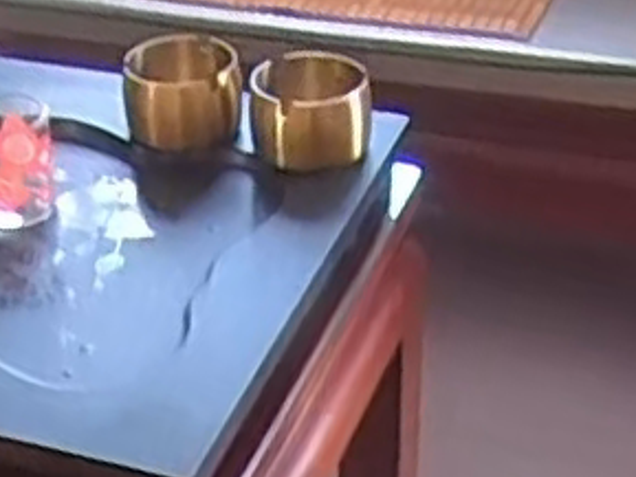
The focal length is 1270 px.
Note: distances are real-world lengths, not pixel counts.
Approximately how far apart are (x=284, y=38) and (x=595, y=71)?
35.5 cm

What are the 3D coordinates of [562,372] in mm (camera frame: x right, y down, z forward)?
(278, 153, 1444)

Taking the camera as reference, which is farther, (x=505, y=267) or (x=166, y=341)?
(x=505, y=267)

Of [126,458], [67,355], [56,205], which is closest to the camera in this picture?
[126,458]

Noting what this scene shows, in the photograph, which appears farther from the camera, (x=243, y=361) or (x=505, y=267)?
(x=505, y=267)

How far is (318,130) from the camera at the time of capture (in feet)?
2.60

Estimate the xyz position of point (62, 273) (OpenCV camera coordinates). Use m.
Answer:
(-0.149, 0.021, 0.737)

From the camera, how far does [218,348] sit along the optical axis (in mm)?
663

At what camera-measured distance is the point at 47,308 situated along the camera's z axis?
27.71 inches

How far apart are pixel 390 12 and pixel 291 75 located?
1.969 feet

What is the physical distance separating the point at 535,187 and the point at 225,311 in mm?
745

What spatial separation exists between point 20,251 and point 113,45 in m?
0.72

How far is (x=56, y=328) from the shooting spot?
0.69m

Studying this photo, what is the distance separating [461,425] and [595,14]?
475 millimetres

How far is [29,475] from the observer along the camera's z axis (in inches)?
24.53

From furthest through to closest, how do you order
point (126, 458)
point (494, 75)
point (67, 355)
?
1. point (494, 75)
2. point (67, 355)
3. point (126, 458)

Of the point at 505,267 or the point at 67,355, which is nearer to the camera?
the point at 67,355

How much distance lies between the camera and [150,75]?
0.85m

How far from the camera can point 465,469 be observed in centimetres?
142.4

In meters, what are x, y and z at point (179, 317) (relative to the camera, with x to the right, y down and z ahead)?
(-0.076, 0.044, 0.695)

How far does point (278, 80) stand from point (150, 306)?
199 millimetres

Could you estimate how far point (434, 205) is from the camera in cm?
140.5

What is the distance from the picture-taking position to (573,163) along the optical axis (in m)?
1.34
